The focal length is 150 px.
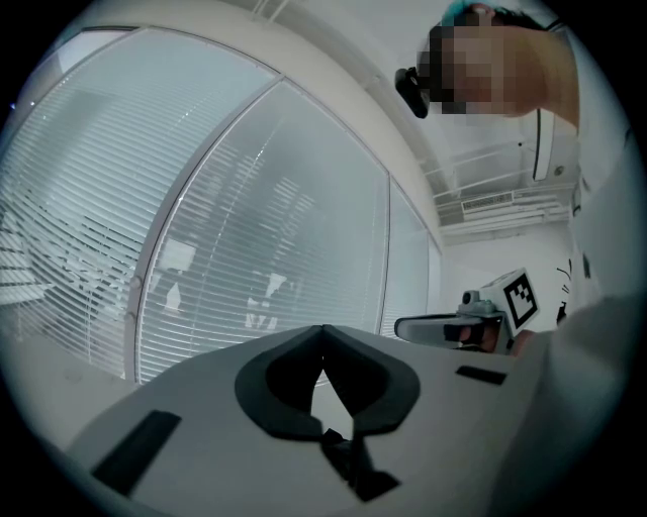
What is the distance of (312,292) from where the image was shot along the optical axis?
619 mm

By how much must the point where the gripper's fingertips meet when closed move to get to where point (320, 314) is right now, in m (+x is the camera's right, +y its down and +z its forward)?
(-0.018, 0.198, 0.523)

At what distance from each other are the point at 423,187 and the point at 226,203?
9.268 ft

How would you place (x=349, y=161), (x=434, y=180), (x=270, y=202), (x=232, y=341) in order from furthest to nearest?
(x=434, y=180) > (x=349, y=161) > (x=270, y=202) > (x=232, y=341)

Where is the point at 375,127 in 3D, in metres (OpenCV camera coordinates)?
(0.558, -1.383, 1.296)

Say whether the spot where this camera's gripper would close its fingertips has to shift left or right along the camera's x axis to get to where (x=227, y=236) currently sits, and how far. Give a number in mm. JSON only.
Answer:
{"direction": "left", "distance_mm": 310}

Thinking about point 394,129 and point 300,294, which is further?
point 394,129

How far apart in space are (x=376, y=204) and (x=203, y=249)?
3.444 ft

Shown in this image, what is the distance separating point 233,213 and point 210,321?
0.347 metres

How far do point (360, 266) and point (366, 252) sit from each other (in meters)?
0.101

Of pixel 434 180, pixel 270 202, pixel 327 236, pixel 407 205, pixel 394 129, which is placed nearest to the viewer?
pixel 270 202

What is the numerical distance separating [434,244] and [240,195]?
267.7 centimetres

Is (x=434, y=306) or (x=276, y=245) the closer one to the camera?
(x=276, y=245)

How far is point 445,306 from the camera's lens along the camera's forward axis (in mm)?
2378

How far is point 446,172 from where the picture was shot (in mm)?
2096

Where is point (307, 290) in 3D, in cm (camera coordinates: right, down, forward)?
(-6.3, 13.7, 60.5)

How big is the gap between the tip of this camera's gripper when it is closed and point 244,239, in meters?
0.461

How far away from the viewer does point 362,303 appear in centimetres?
81.4

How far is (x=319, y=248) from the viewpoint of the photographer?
66.6 centimetres

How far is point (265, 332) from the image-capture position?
0.477 meters

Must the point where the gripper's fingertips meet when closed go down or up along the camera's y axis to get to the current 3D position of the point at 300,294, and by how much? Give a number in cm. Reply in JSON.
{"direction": "down", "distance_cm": 9.5}

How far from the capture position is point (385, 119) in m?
1.591

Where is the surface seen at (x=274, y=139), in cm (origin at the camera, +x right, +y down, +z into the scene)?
(-21.9, -52.5, 56.8)

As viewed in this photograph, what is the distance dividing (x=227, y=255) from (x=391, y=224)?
1.135 meters

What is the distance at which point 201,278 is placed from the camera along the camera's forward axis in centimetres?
37.4

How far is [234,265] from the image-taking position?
44.0 centimetres
